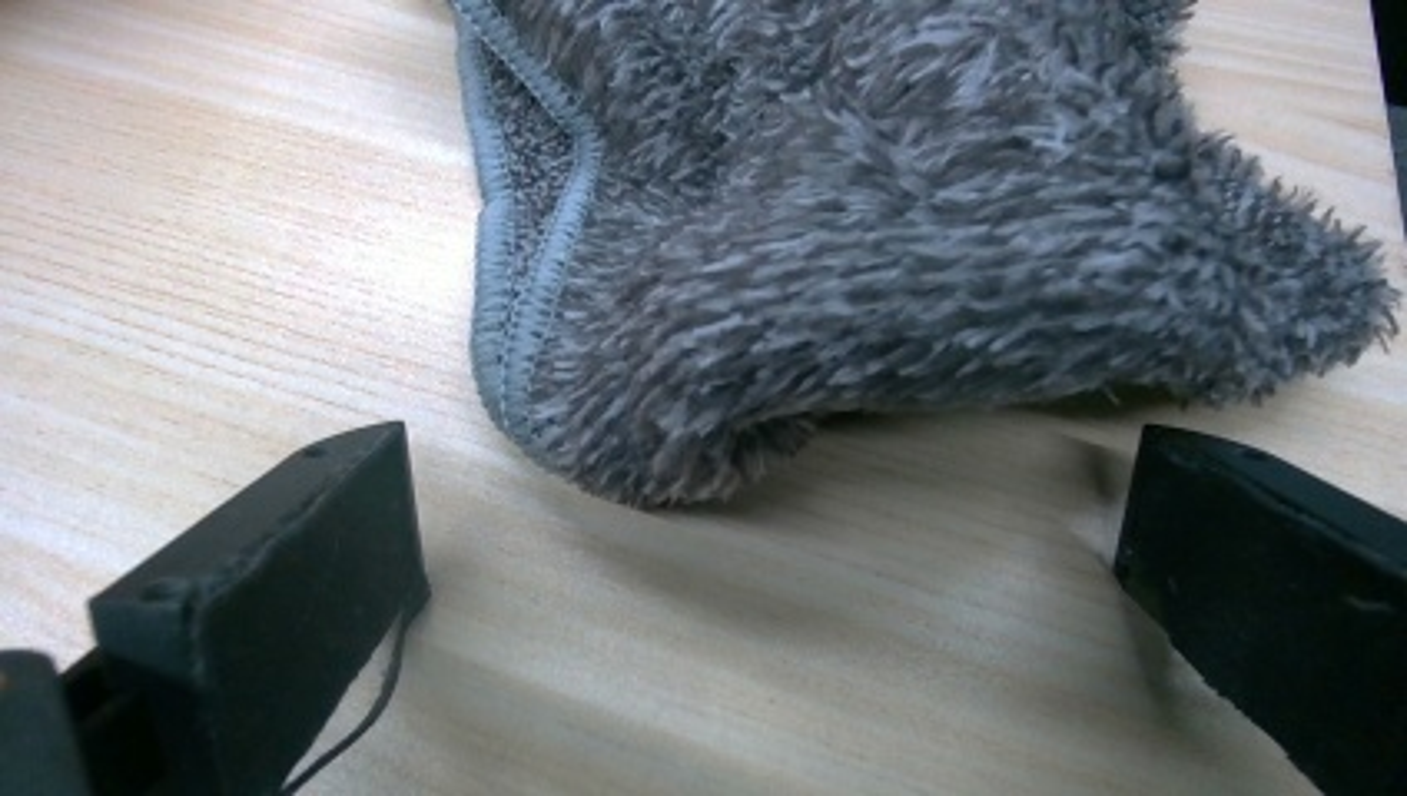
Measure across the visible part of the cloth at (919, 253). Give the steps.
Real span ≈ 11.1 cm
Opposite edges: (479, 253), (1382, 253)
Apparent span = 1382 − 479 = 903 px
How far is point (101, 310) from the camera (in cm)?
11.7
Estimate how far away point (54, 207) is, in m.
0.128
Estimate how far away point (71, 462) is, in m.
0.105
